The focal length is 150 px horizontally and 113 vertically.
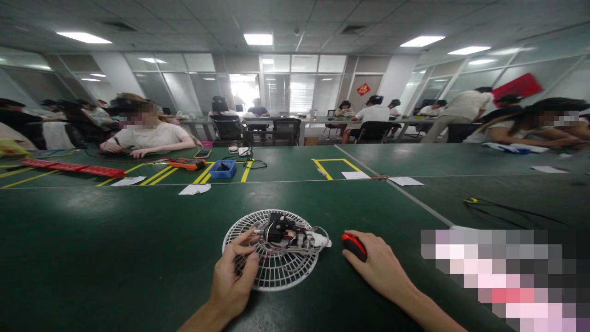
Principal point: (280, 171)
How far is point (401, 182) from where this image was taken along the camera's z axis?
2.023 feet

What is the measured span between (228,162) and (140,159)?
0.65 m

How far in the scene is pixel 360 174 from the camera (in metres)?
0.68

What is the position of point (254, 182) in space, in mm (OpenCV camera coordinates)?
(-112, 64, 624)

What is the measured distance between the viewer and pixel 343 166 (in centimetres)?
76.1

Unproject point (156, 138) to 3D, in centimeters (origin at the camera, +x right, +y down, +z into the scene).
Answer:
(-97.3, -34.0, 113.9)

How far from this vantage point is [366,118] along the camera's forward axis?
7.500 ft

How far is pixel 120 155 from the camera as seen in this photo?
936 mm

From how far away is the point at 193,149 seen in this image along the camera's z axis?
3.720 ft

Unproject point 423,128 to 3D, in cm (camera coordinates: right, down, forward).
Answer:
(334.7, -133.8, 340.7)

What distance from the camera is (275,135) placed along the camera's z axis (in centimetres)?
282.2

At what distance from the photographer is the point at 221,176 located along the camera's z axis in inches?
25.65

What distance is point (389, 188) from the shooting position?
56.6cm
